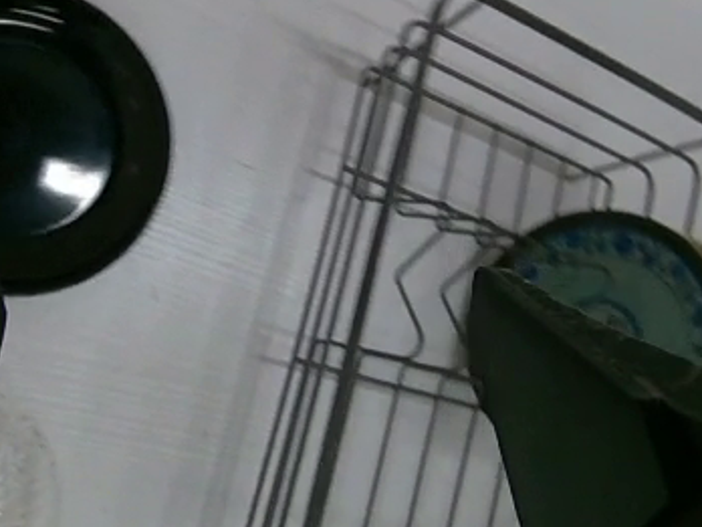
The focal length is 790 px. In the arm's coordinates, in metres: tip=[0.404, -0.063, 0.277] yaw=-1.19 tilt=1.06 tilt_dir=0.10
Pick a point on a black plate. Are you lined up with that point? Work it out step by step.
Black plate: pixel (11, 128)
Spot straight below the gripper: (11, 283)
Gap right in the image ≈ -0.004 m
Gap up in the image ≈ 0.075 m
Image right, in the arm's axes = (cos(yaw), sin(yaw)) = (cos(-1.19), sin(-1.19)) = (0.372, -0.928)
Image up, in the arm's axes = (-sin(yaw), cos(yaw)) = (0.928, 0.372)
Move = gap right × image right + gap up × image up = -0.004 × (0.372, -0.928) + 0.075 × (0.928, 0.372) = (0.068, 0.032) m
Goal = tip + move = (0.404, -0.063) + (0.068, 0.032) = (0.472, -0.031) m
Length of the move = √(0.068² + 0.032²) = 0.075 m
Lined up (within 0.02 m)? 0.075 ≥ 0.02, so no
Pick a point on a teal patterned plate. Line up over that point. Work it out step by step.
Teal patterned plate: pixel (616, 267)
Spot straight below the gripper: (11, 283)
Gap right in the image ≈ 0.325 m
Gap up in the image ≈ 0.007 m
Image right, in the arm's axes = (cos(yaw), sin(yaw)) = (cos(-1.19), sin(-1.19)) = (0.372, -0.928)
Image up, in the arm's axes = (-sin(yaw), cos(yaw)) = (0.928, 0.372)
Move = gap right × image right + gap up × image up = 0.325 × (0.372, -0.928) + 0.007 × (0.928, 0.372) = (0.127, -0.299) m
Goal = tip + move = (0.404, -0.063) + (0.127, -0.299) = (0.531, -0.362) m
Length of the move = √(0.127² + (-0.299)²) = 0.325 m
Already lined up (within 0.02 m)? 0.325 ≥ 0.02, so no
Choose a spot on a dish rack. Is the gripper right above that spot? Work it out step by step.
Dish rack: pixel (491, 126)
Spot straight below the gripper: (11, 283)
Gap right in the image ≈ 0.302 m
Gap up in the image ≈ 0.101 m
Image right, in the arm's axes = (cos(yaw), sin(yaw)) = (cos(-1.19), sin(-1.19)) = (0.372, -0.928)
Image up, in the arm's axes = (-sin(yaw), cos(yaw)) = (0.928, 0.372)
Move = gap right × image right + gap up × image up = 0.302 × (0.372, -0.928) + 0.101 × (0.928, 0.372) = (0.206, -0.243) m
Goal = tip + move = (0.404, -0.063) + (0.206, -0.243) = (0.610, -0.306) m
Length of the move = √(0.206² + (-0.243)²) = 0.319 m
Lined up (within 0.02 m)? 0.319 ≥ 0.02, so no
